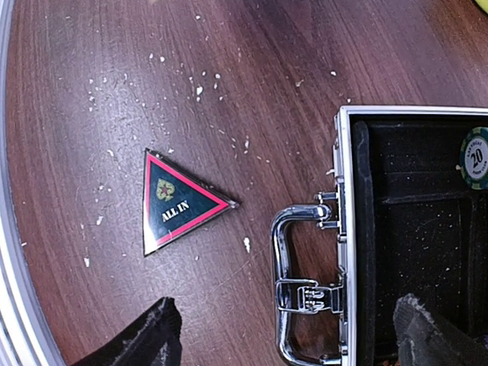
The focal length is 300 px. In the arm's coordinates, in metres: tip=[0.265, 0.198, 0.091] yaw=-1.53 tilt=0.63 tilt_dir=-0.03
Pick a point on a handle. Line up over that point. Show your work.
Handle: pixel (298, 296)
Where the gripper would land: (282, 278)
Offset right in the picture ≈ 0.009 m
Offset up in the picture ≈ -0.008 m
Picture right, in the arm's axes = (cos(yaw), sin(yaw)) = (cos(-1.53), sin(-1.53)) = (0.041, -0.999)
Picture up, in the arm's axes = (-sin(yaw), cos(yaw)) = (0.999, 0.041)
Move = offset right × picture right + offset up × picture up = 0.009 × (0.041, -0.999) + (-0.008) × (0.999, 0.041) = (-0.008, -0.009) m
Goal = tip + move = (0.265, 0.198) + (-0.008, -0.009) = (0.257, 0.189) m
Length of the move = √((-0.008)² + (-0.009)²) = 0.012 m
Lined up before the move (within 0.02 m)? 0.012 < 0.02, so yes
